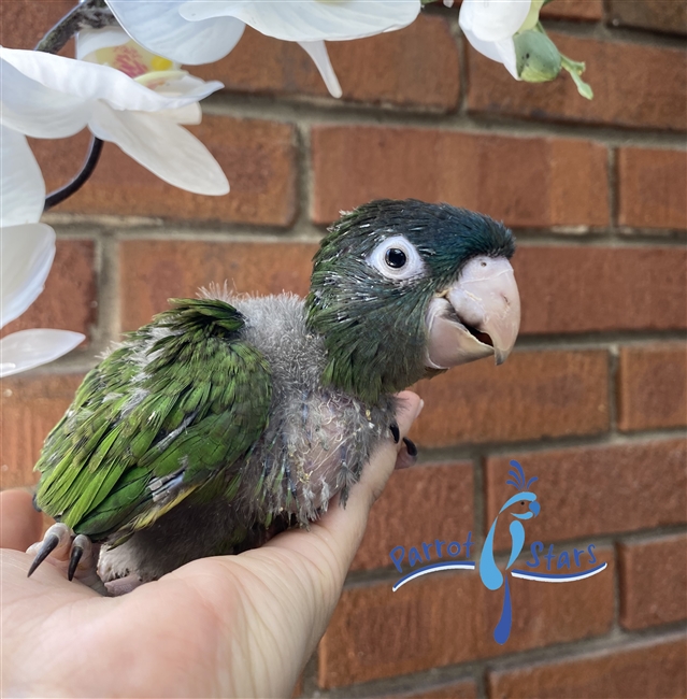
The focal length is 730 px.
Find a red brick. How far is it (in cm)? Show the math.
Position in the image: (454, 622)
Edges: (320, 643), (613, 598)
Span in pixels = √((613 − 320)² + (643 − 598)²) = 296 px
True span ≈ 19.5 cm
Distance from the camera = focal length × true span / span in pixels = 730 × 19.5 / 296 = 48.1 cm
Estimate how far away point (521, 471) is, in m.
0.49
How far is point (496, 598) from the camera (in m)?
0.49
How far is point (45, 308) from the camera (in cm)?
40.6
